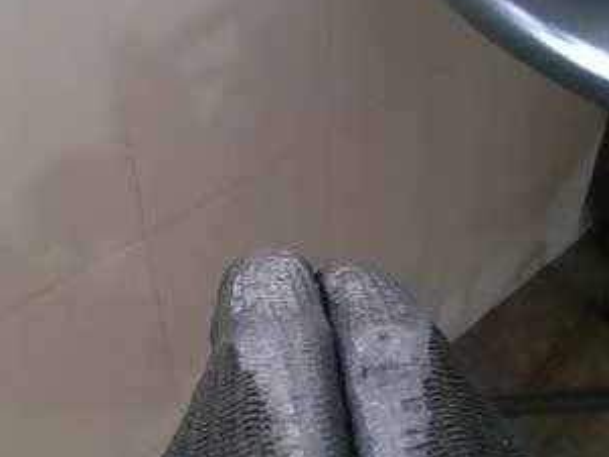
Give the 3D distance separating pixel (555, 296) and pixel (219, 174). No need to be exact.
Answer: 709 millimetres
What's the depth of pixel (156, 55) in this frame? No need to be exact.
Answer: 516 millimetres
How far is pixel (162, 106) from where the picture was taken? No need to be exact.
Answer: 540 millimetres
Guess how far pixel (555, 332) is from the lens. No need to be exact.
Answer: 1128 millimetres
